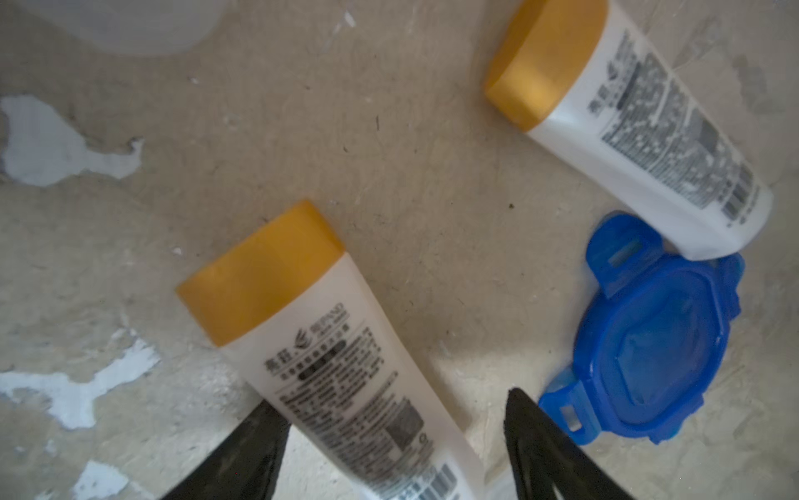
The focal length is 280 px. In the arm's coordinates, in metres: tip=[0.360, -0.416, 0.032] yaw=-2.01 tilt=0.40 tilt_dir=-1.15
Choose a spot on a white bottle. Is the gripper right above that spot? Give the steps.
White bottle: pixel (581, 82)
Spot straight below the gripper: (397, 405)
Error right in the image ≈ 0.050 m
Error up in the image ≈ 0.095 m
Image right, in the arm's axes = (cos(yaw), sin(yaw)) = (cos(-2.01), sin(-2.01)) = (-0.425, -0.905)
Image up, in the arm's axes = (-sin(yaw), cos(yaw)) = (0.905, -0.425)
Move = error right × image right + error up × image up = 0.050 × (-0.425, -0.905) + 0.095 × (0.905, -0.425) = (0.065, -0.086) m
Target = tip + move = (0.360, -0.416) + (0.065, -0.086) = (0.425, -0.502) m
Distance to move = √(0.065² + (-0.086)²) = 0.108 m
Lined up (within 0.02 m)? 0.108 ≥ 0.02, so no
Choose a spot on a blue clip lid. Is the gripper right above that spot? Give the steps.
Blue clip lid: pixel (650, 344)
Spot straight below the gripper: (397, 405)
Error right in the image ≈ 0.126 m
Error up in the image ≈ 0.001 m
Image right, in the arm's axes = (cos(yaw), sin(yaw)) = (cos(-2.01), sin(-2.01)) = (-0.425, -0.905)
Image up, in the arm's axes = (-sin(yaw), cos(yaw)) = (0.905, -0.425)
Move = error right × image right + error up × image up = 0.126 × (-0.425, -0.905) + 0.001 × (0.905, -0.425) = (-0.053, -0.114) m
Target = tip + move = (0.360, -0.416) + (-0.053, -0.114) = (0.307, -0.530) m
Distance to move = √((-0.053)² + (-0.114)²) = 0.126 m
Lined up (within 0.02 m)? 0.126 ≥ 0.02, so no
